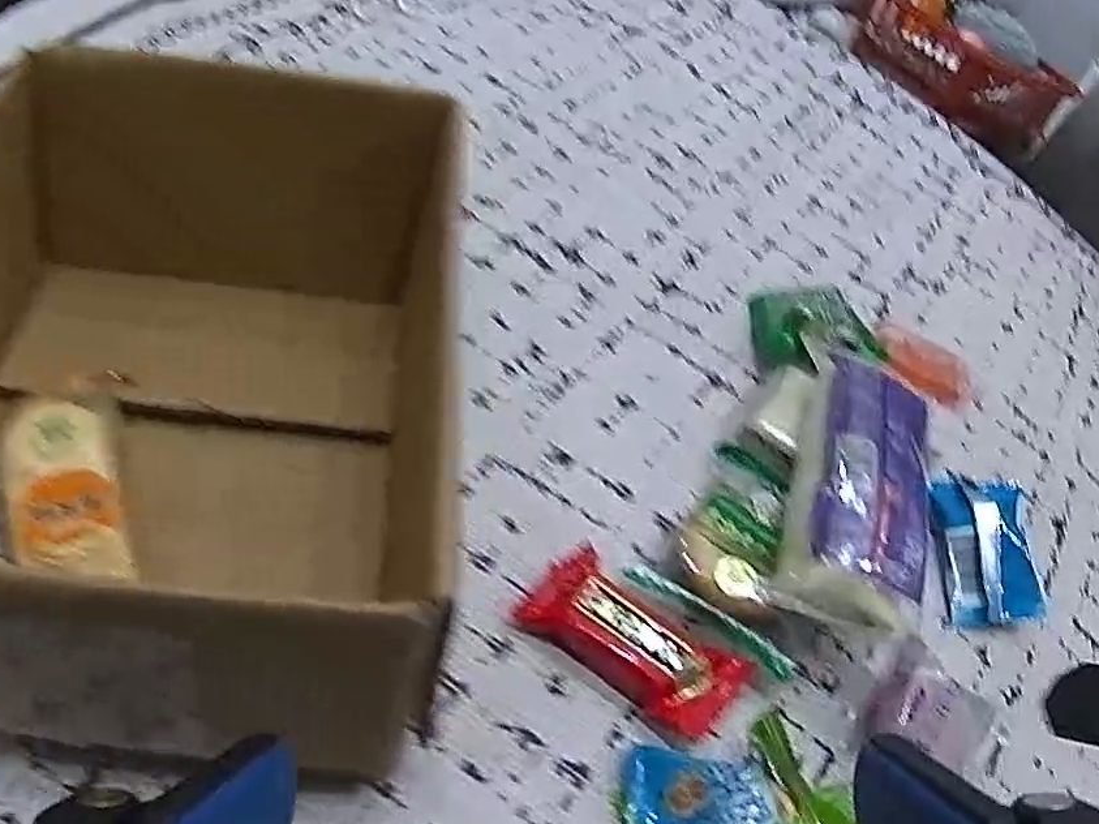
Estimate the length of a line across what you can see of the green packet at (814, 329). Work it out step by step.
Real size ≈ 4.9 cm
Endpoints: (751, 336), (865, 324)
Size in the image = √((865 − 751)² + (336 − 324)²) = 115 px
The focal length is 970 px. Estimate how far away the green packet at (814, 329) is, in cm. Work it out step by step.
Distance from the camera = focal length × real size / size in the image = 970 × 4.9 / 115 = 41.3 cm
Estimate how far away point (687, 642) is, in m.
0.292
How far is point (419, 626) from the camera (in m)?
0.182
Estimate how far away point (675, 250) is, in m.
0.433
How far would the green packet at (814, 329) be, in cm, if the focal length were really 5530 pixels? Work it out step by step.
Distance from the camera = focal length × real size / size in the image = 5530 × 4.9 / 115 = 235.6 cm
